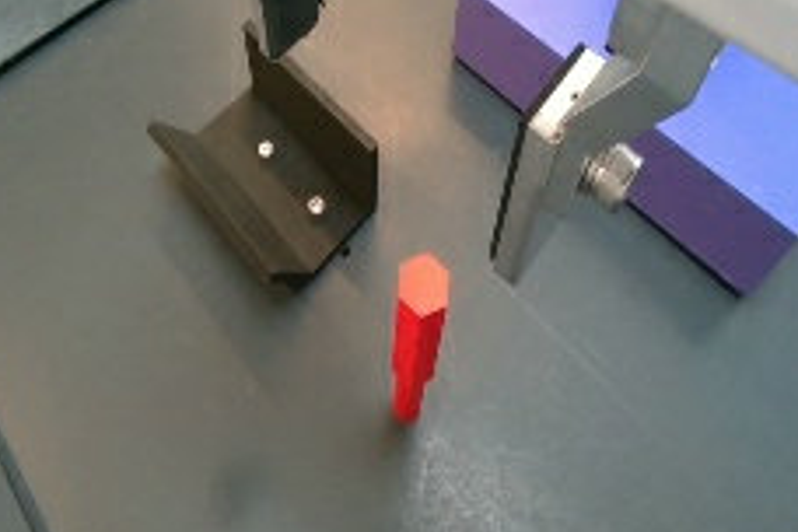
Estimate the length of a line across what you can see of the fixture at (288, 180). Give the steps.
True size ≈ 12.2 cm
Edges: (217, 112), (348, 238)
Size in pixels = √((348 − 217)² + (238 − 112)²) = 182 px
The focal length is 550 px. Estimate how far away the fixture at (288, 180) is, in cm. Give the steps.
Depth = focal length × true size / size in pixels = 550 × 12.2 / 182 = 36.9 cm
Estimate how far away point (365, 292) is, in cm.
33.3
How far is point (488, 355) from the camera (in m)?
0.315
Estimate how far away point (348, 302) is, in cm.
33.0
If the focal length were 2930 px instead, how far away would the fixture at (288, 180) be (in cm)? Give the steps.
Depth = focal length × true size / size in pixels = 2930 × 12.2 / 182 = 196.4 cm
